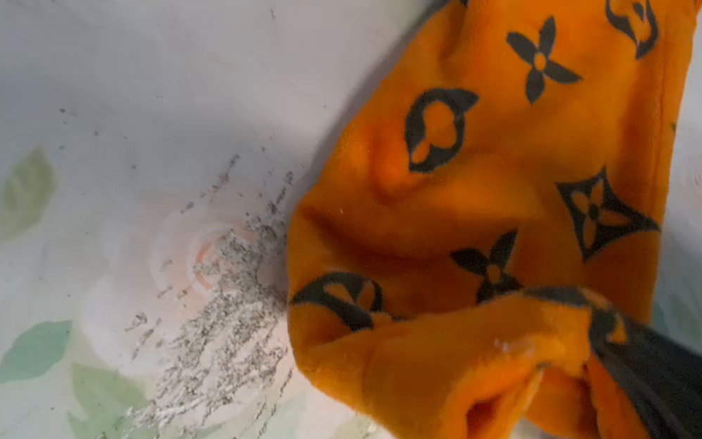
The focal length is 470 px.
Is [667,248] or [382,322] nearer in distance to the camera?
[382,322]

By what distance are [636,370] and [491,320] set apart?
0.188ft

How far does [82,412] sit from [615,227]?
0.29 meters

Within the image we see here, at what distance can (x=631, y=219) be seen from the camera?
297 mm

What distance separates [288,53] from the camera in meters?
0.21

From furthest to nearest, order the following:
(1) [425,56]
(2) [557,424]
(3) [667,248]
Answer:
1. (3) [667,248]
2. (1) [425,56]
3. (2) [557,424]

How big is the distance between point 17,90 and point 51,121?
0.050 ft

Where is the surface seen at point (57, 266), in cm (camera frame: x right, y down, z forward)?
(-11.0, 1.6, 16.9)

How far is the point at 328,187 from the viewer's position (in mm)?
210

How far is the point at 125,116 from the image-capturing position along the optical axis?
17.9cm

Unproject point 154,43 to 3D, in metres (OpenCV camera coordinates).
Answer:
(-0.081, -0.068, 0.183)

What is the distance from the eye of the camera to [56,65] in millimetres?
166

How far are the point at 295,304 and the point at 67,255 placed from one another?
88mm

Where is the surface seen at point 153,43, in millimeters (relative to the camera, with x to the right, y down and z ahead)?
(-82, -68, 183)

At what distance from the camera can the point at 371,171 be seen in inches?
8.63

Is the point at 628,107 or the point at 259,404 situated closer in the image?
the point at 259,404

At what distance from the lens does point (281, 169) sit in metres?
0.21

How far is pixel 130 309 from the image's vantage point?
0.598 feet

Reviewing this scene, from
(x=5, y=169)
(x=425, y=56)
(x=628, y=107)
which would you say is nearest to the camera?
(x=5, y=169)

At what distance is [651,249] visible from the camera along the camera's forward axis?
0.973 ft

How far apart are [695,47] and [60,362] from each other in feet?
1.54

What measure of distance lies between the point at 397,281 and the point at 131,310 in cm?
11.5

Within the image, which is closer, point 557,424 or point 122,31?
point 122,31
